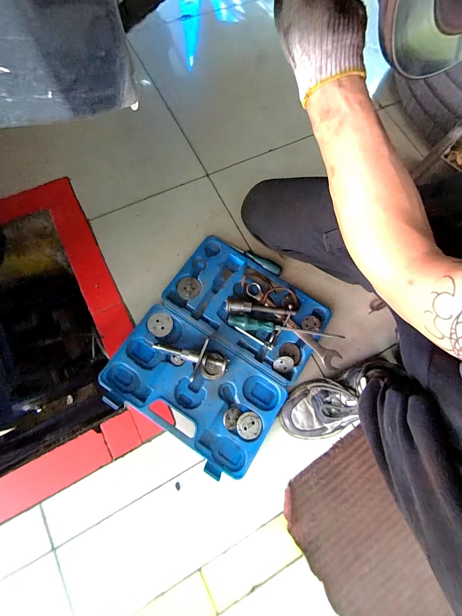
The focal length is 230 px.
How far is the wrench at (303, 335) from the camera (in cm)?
51.8
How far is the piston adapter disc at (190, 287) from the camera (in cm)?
53.3
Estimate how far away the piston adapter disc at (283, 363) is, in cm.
50.2
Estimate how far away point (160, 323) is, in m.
0.504
